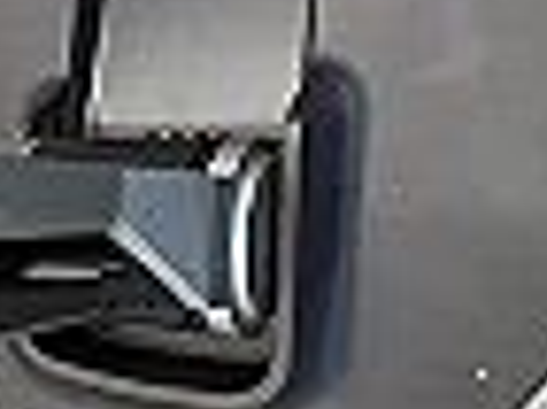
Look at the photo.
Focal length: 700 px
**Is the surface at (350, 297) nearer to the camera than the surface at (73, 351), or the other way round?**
The surface at (350, 297)

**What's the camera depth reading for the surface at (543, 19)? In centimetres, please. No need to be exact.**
~43 centimetres

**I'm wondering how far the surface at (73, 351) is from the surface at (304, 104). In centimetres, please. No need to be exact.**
~25 centimetres

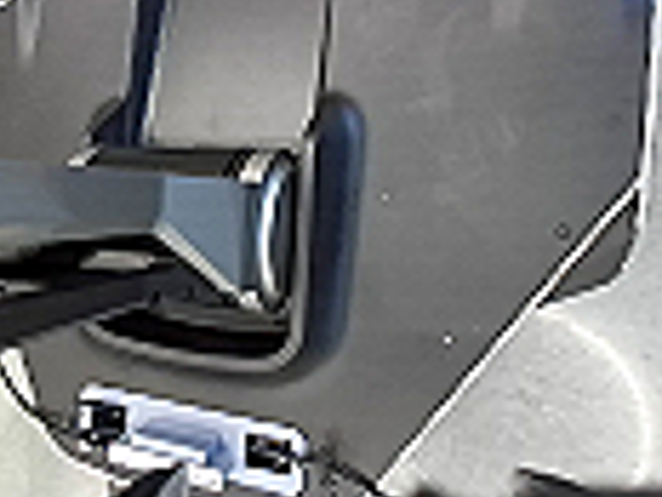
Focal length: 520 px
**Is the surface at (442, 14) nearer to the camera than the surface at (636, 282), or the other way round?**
The surface at (442, 14)

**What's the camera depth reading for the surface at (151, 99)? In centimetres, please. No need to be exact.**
~49 centimetres

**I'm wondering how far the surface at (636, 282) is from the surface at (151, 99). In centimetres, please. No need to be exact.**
~58 centimetres

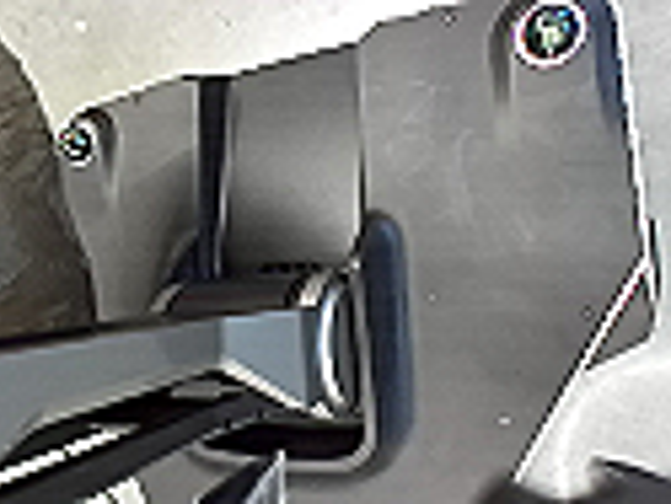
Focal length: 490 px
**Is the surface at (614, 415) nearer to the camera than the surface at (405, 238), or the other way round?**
The surface at (405, 238)

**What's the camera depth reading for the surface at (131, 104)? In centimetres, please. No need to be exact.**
~56 centimetres

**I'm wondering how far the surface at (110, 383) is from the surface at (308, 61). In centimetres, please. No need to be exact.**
~42 centimetres

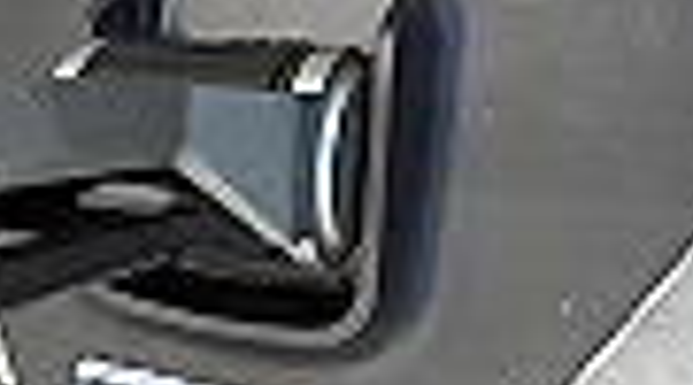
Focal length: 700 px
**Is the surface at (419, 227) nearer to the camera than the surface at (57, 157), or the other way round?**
The surface at (57, 157)

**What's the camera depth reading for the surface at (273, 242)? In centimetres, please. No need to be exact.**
~33 centimetres

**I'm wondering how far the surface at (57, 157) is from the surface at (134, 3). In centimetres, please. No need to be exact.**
~31 centimetres

